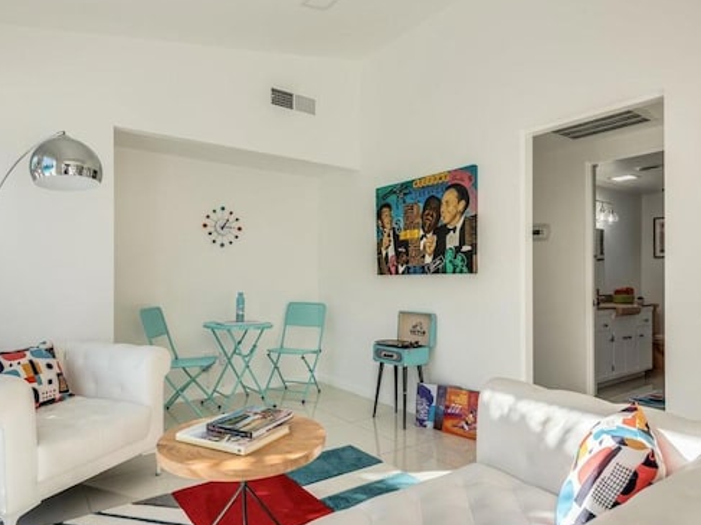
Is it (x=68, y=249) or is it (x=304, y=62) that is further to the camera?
(x=304, y=62)

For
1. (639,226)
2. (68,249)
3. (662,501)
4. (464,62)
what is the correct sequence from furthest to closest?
(639,226)
(464,62)
(68,249)
(662,501)

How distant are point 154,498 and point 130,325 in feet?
6.59

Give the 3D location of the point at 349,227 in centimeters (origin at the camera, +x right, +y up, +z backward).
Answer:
(-2, 34, -484)

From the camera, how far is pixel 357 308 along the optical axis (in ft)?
15.5

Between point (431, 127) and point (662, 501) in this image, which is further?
point (431, 127)

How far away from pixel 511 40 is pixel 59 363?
3.56 meters

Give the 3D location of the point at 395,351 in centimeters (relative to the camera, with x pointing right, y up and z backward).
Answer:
(33, -69, -373)

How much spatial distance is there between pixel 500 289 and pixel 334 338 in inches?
81.6

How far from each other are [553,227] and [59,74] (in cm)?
427

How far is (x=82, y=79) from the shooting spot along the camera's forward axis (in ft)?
10.7

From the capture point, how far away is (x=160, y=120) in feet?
11.8

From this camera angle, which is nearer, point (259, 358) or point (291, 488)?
point (291, 488)

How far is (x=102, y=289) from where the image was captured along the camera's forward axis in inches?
129

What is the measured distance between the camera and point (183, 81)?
370cm

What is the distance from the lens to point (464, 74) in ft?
12.2

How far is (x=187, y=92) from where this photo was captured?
3.72 metres

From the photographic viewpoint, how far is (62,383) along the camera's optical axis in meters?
2.63

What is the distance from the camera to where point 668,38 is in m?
2.64

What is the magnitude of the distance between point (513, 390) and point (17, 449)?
2012mm

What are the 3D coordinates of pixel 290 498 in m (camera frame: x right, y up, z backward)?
(-0.32, -1.22, -2.46)

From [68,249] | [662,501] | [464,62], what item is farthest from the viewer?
[464,62]

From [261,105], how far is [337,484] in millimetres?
3012
